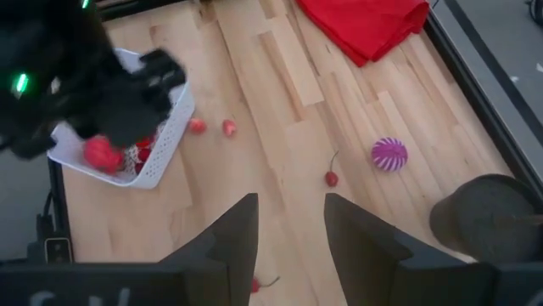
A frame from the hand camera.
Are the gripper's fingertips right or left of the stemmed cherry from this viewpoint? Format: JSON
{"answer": "left"}
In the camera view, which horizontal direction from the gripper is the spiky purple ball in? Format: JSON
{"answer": "right"}
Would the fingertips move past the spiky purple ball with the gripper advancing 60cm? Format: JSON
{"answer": true}
